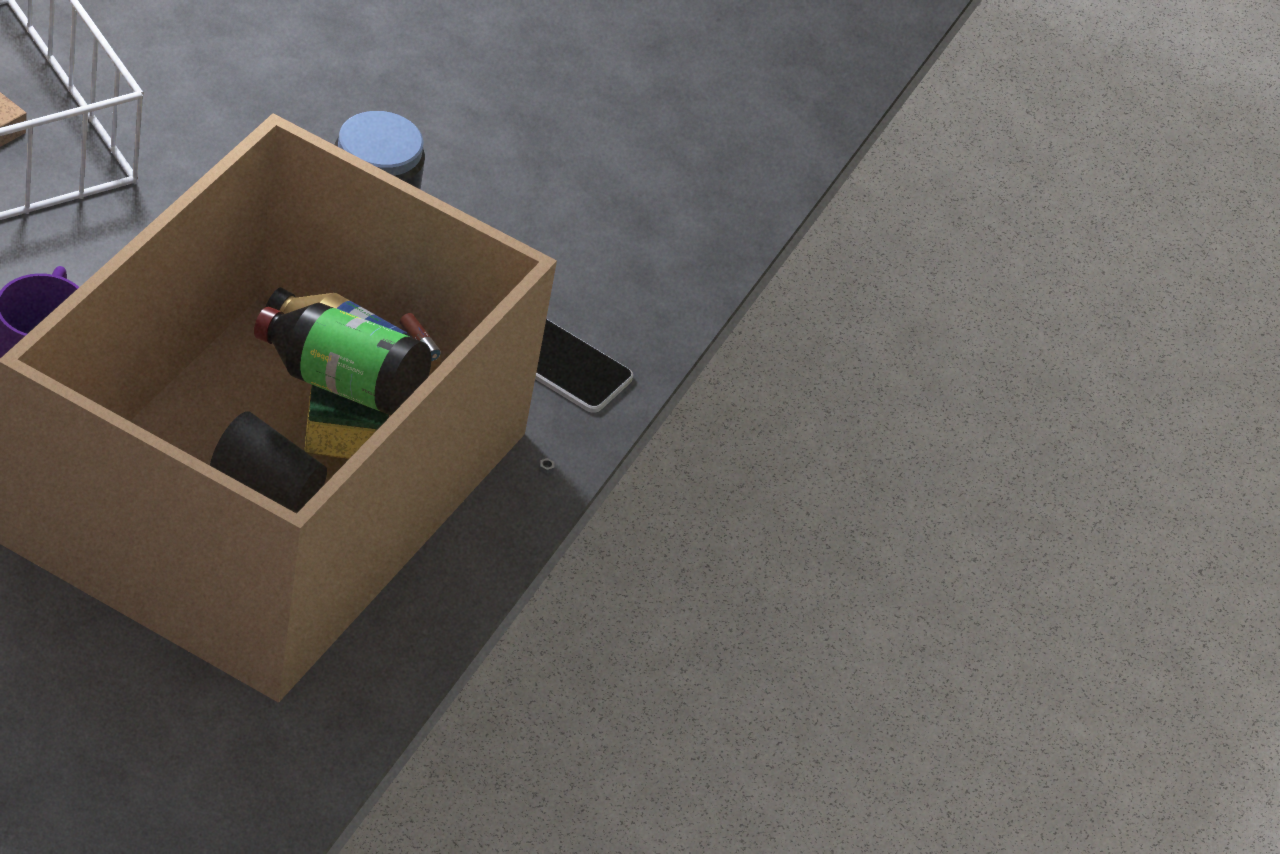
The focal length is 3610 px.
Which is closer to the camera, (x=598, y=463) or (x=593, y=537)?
(x=598, y=463)

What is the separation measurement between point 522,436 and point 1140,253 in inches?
58.82

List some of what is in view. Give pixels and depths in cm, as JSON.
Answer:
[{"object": "battery", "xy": [419, 333], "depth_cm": 317.5}, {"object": "cup", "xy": [268, 462], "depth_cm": 315.7}]

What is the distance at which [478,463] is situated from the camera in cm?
323.0

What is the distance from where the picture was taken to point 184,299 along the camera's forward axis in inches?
126.99

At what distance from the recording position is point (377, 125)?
11.166 feet

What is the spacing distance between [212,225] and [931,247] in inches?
60.04

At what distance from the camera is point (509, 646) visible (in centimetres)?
397.2

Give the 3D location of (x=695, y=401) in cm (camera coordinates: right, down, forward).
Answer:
(6.6, -3.0, 428.0)

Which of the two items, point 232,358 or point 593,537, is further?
point 593,537

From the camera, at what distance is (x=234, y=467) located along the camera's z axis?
316.3 cm

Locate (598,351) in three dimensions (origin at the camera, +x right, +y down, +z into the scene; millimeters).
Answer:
(-39, -71, 3390)

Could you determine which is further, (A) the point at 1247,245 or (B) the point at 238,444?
(A) the point at 1247,245

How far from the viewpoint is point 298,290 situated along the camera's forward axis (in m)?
3.341

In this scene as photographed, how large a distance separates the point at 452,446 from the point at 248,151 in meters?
0.324

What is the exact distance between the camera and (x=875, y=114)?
3.704 meters

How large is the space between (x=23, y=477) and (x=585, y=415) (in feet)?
1.822

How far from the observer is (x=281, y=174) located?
325.9 centimetres
